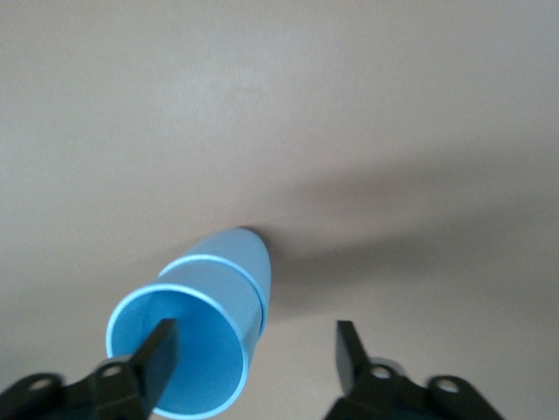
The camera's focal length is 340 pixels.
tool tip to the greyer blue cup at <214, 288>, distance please About 0.03 m from the greyer blue cup at <214, 288>.
